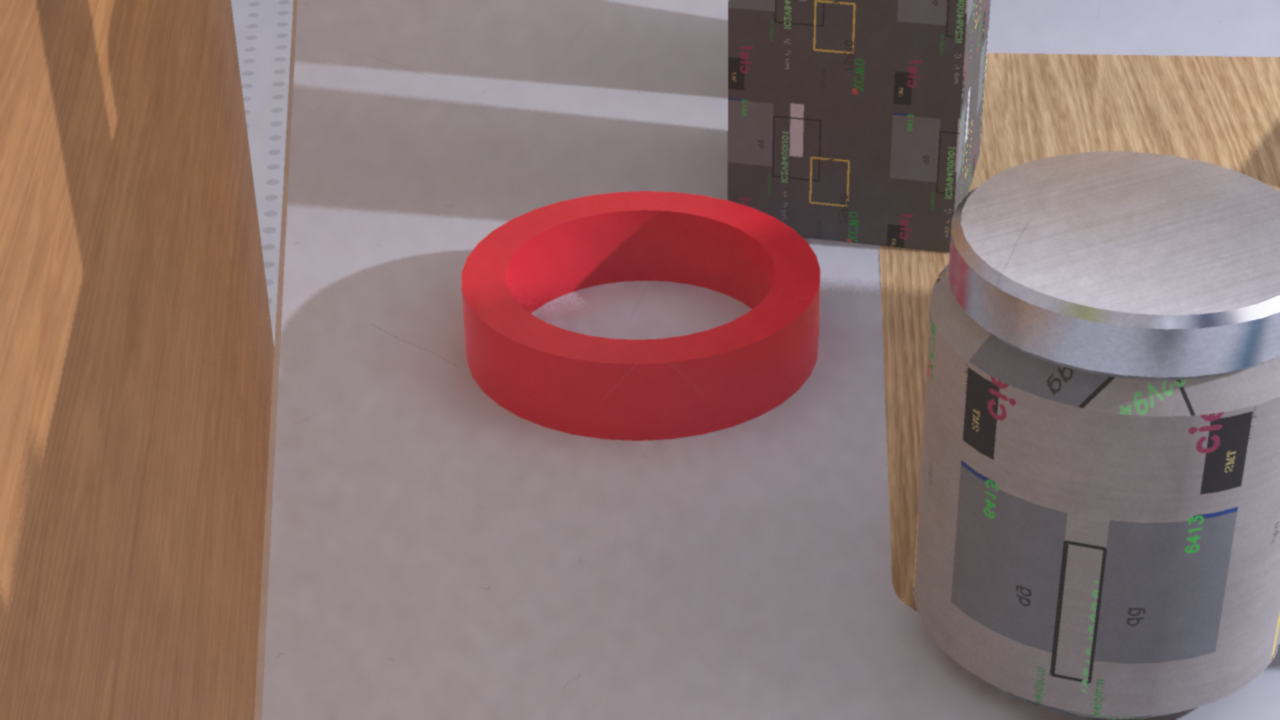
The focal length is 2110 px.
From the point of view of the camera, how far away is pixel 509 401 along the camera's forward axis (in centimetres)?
57.7

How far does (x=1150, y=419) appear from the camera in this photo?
418 mm

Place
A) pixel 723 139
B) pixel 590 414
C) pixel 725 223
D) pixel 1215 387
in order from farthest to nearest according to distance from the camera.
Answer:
pixel 723 139, pixel 725 223, pixel 590 414, pixel 1215 387

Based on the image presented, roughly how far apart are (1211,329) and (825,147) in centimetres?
24.6

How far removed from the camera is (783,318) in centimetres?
57.2

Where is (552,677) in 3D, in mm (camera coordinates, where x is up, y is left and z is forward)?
(-72, 20, 482)

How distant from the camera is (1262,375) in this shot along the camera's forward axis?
16.67 inches

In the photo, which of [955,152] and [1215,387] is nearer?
[1215,387]

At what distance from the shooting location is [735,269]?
2.052ft

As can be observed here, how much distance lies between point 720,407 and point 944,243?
0.399ft

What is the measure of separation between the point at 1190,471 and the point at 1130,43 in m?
0.401

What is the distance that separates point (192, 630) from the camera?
937mm

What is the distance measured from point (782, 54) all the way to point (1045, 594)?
0.778 ft

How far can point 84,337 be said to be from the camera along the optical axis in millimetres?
712

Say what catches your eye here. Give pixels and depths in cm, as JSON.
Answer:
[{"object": "jar", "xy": [1105, 435], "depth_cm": 42.2}]

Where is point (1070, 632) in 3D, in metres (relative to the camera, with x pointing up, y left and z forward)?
(-0.058, -0.092, 0.449)

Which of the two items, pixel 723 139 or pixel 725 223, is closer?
pixel 725 223

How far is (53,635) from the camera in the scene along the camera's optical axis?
0.618m
